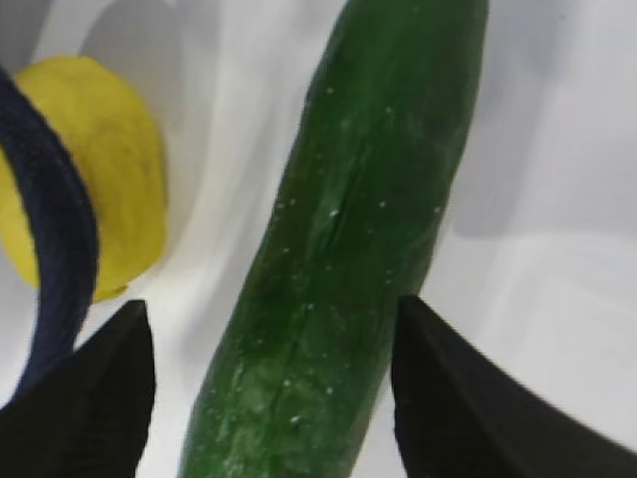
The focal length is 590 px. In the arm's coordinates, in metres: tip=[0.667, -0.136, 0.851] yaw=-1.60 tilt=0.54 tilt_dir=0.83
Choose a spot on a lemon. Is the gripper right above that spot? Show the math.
Lemon: pixel (110, 153)
Where the gripper would land: (353, 280)
Error right in the image ≈ -0.073 m
Error up in the image ≈ 0.039 m
Image right, in the arm's axes = (cos(yaw), sin(yaw)) = (cos(-1.60), sin(-1.60)) = (-0.029, -1.000)
Image up, in the arm's axes = (-sin(yaw), cos(yaw)) = (1.000, -0.029)
Move = error right * image right + error up * image up = -0.073 * (-0.029, -1.000) + 0.039 * (1.000, -0.029) = (0.041, 0.072) m
Target = tip + move = (0.667, -0.136) + (0.041, 0.072) = (0.708, -0.064) m
Distance to move = sqrt(0.041^2 + 0.072^2) = 0.083 m
Lined up (within 0.02 m)? 0.083 >= 0.02, so no
